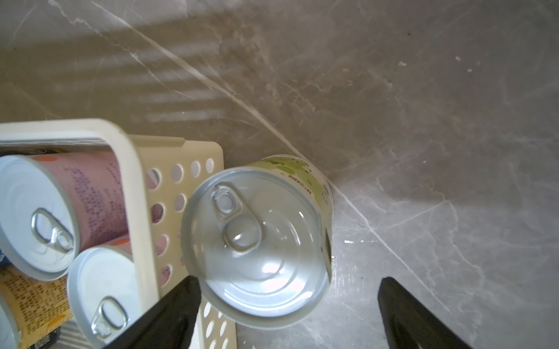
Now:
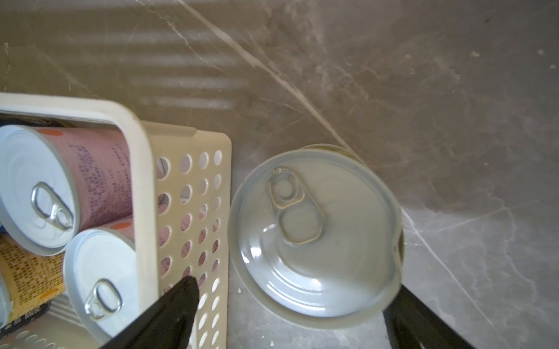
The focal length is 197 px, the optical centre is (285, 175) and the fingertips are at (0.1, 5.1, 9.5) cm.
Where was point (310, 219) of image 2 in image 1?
[250, 229]
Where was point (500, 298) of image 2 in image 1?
[453, 285]
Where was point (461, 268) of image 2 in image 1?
[415, 260]
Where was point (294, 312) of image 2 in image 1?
[251, 315]
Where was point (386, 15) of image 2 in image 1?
[322, 34]
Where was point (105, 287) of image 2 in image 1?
[110, 304]
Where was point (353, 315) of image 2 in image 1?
[299, 312]
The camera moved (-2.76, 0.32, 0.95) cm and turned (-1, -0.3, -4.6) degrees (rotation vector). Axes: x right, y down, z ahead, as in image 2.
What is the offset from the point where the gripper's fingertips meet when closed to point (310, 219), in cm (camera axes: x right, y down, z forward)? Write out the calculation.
Same point in image 1: (250, 229)
Lens distortion: small
Without the rotation = (250, 229) rotated by (1, 0.3, 4.6) degrees = (247, 222)
Shift in x = 247 - 310 = -63 px
Pixels from centre = 247 - 285 = -38 px
Depth = (focal length * move right - pixels from centre * move ahead) / shift = (197 * (-2.76) - (-38) * 0.95) / (-63) = (-543.72 - (-36.1)) / (-63) = -507.62 / (-63) = 8.1 cm
Right of the camera = (x - centre x) * depth / focal length = (310 - 285) * 8.1 / 197 = 1.0 cm
Down from the camera = (y - centre y) * depth / focal length = (219 - 175) * 8.1 / 197 = 1.8 cm
From the fingertips = (right, down, depth) - fingertips = (1.0, 1.8, 8.1) - (0.1, 5.1, 9.5) = (0.9, -3.3, -1.4) cm
Between the fingers? no
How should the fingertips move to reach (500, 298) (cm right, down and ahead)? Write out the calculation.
Same point in image 1: (453, 285)
Lens distortion: small
Without the rotation = (453, 285) rotated by (1, 0.3, 4.6) degrees = (444, 294)
Shift in x = 444 - 500 = -56 px
Pixels from centre = 444 - 285 = 159 px
Depth = (focal length * move right - pixels from centre * move ahead) / shift = (197 * (-2.76) - 159 * 0.95) / (-56) = (-543.72 - 151.05) / (-56) = -694.77 / (-56) = 12.4 cm
Right of the camera: about 13.6 cm
Down from the camera: about 7.3 cm
From the fingertips = (right, down, depth) - fingertips = (13.6, 7.3, 12.4) - (0.1, 5.1, 9.5) = (13.5, 2.2, 2.9) cm
Between the fingers? no
